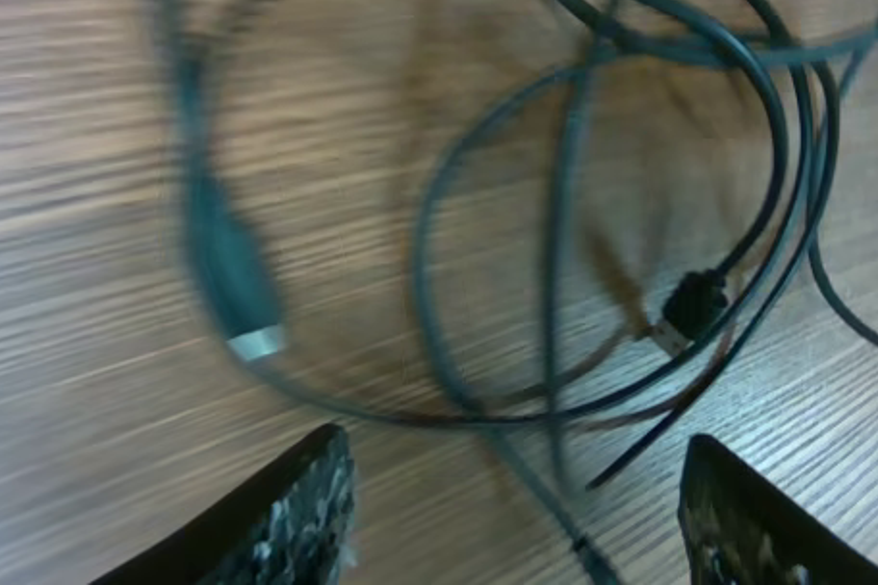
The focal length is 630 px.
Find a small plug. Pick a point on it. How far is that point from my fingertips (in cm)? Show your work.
Where the fingertips would meet: pixel (518, 461), depth: about 9.5 cm
Small plug: pixel (697, 303), depth: about 20.6 cm
Forward = object depth - fingertip depth = 20.6 - 9.5 = 11.1 cm
Right of the fingertips: about 5.8 cm
Down from the fingertips: about -1.3 cm
Total distance = sqrt(forward^2 + right^2 + down^2) = sqrt(11.1^2 + 5.8^2 + (-1.3)^2) = 12.6 cm
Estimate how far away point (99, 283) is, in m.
0.13
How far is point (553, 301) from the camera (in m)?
0.18
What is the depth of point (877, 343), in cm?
27.1
